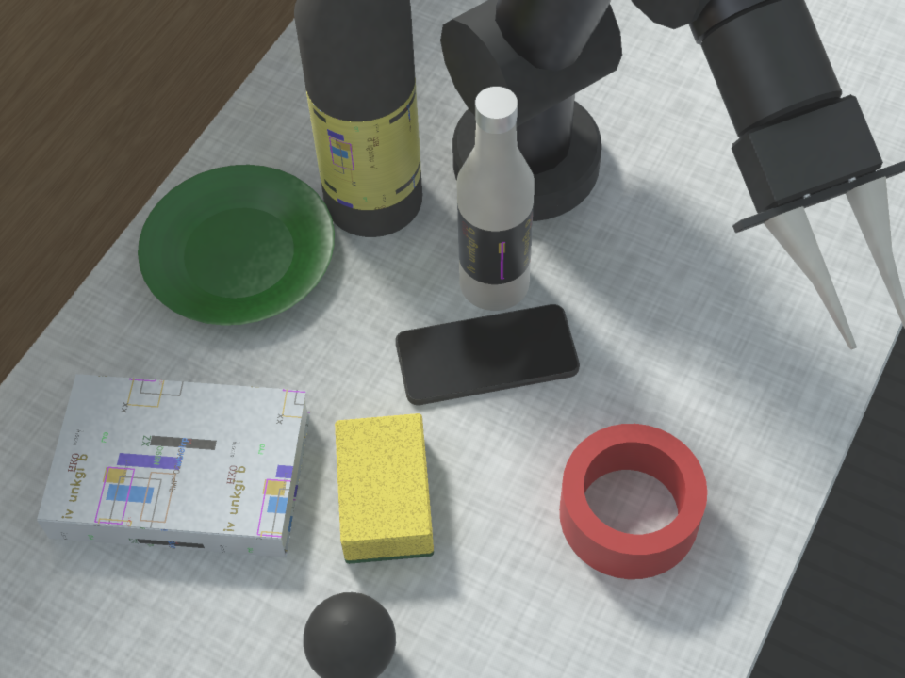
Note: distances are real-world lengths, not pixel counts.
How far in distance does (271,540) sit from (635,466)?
288 mm

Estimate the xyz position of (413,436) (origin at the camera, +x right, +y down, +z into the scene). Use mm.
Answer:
(-30, 75, 1087)

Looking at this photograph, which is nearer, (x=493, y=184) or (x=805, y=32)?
(x=805, y=32)

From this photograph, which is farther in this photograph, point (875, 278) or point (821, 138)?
point (875, 278)

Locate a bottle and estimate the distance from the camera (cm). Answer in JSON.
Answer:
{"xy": [495, 208], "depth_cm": 107.2}

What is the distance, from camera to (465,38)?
3.629ft

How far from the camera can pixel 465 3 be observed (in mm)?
1379

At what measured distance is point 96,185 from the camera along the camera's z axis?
1.605 meters

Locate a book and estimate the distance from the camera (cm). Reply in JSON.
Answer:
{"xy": [176, 465], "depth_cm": 108.3}

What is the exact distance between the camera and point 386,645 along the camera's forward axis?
0.990 metres

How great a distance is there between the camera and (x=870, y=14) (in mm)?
1361

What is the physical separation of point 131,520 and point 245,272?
0.836ft

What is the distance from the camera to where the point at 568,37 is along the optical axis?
3.438 feet

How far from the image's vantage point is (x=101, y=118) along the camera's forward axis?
5.109ft

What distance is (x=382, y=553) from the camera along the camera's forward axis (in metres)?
1.062

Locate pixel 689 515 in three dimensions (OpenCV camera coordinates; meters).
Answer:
(0.175, 0.130, 1.038)

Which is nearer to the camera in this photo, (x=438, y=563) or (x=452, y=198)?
(x=438, y=563)

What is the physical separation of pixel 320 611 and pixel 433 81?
553 mm

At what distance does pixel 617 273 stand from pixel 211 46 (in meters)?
0.728
